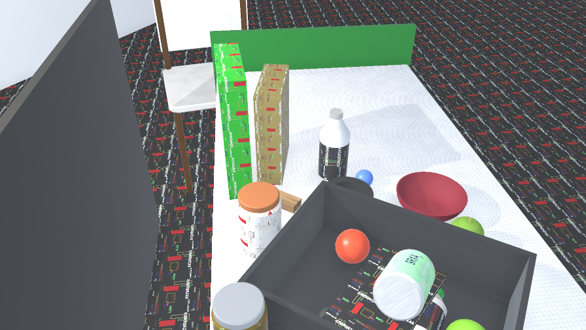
Question: Need depth of the jar at (258, 217) from the camera.
Answer: 84.0 centimetres

Question: Need depth of the bowl at (431, 195) from the camera.
Answer: 106.2 centimetres

Question: Need depth of the box at (233, 116) from the camera.
Answer: 93.1 centimetres

Question: Need depth of the can at (404, 285) from the camera.
Answer: 65.0 centimetres

Question: Need depth of the surface at (388, 40) from the camera.
Answer: 161.1 centimetres

Question: Need depth of the surface at (208, 133) from the camera.
Answer: 258.4 centimetres

Question: Please report the distance between the lens and the surface at (498, 250).
Answer: 78.9 centimetres

